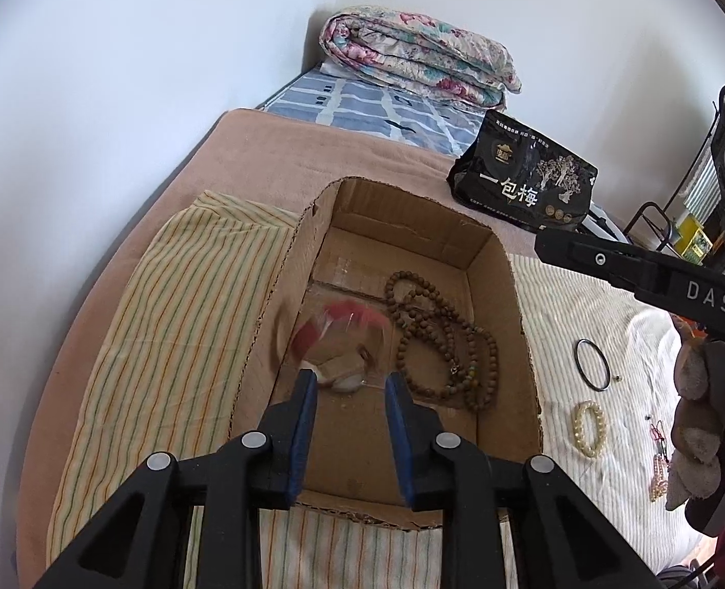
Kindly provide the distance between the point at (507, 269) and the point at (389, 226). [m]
0.123
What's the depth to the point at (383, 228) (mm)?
313
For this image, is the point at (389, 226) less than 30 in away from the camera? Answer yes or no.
Yes
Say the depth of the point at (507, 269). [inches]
10.2
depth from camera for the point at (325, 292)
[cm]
26.1
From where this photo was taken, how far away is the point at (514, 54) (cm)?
112.1
